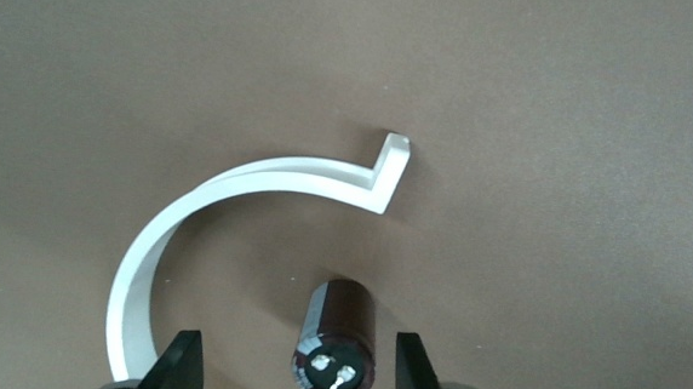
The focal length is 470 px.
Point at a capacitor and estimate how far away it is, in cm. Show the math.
Position in the image: (332, 365)
Edge pixels: (299, 341), (373, 341)
Apparent size = 373 - 299 = 74 px
True size ≈ 2.5 cm
Depth = focal length · true size / apparent size = 470 · 2.5 / 74 = 15.9 cm
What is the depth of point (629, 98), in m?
0.17
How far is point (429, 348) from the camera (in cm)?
20.4
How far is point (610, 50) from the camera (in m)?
0.17
